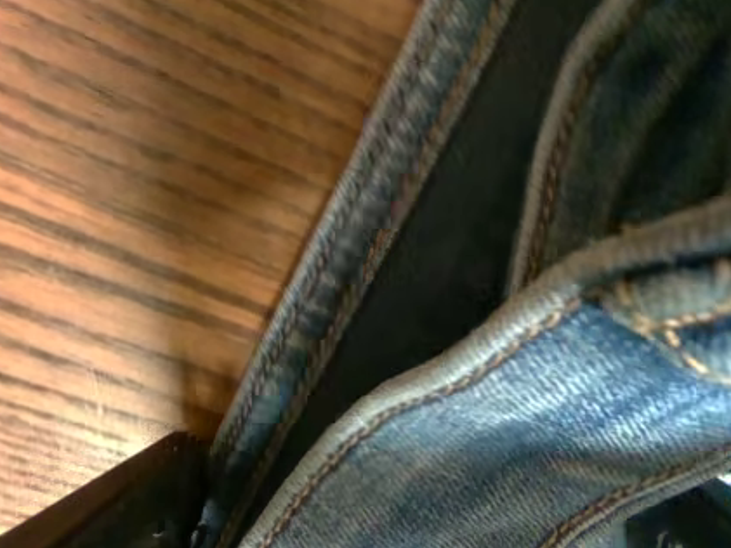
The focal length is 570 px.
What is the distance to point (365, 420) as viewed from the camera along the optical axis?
85 mm

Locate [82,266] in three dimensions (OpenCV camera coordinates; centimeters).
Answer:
(-4.2, -0.1, 8.9)

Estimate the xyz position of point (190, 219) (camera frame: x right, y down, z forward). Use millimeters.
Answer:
(-25, -8, 85)

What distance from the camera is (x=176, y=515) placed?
89 mm

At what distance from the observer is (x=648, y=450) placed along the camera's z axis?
80 mm

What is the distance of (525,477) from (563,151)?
0.05 metres

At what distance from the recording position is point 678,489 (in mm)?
76

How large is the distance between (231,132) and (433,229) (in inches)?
1.23

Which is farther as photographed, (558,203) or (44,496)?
(44,496)

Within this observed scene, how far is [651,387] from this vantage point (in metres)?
0.07

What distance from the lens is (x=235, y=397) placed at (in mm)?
94

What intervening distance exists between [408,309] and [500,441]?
0.96 inches

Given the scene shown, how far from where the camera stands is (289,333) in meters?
0.09

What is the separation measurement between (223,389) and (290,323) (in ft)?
0.06

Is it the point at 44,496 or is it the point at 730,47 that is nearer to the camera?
the point at 730,47

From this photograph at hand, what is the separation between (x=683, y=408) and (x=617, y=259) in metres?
0.03

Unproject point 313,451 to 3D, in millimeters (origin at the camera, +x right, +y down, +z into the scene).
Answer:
(-8, 28, 90)

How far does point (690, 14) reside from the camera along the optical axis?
0.227ft

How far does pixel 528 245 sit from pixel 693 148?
2.7cm

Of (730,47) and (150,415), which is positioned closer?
(730,47)

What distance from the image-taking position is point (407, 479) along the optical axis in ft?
0.29
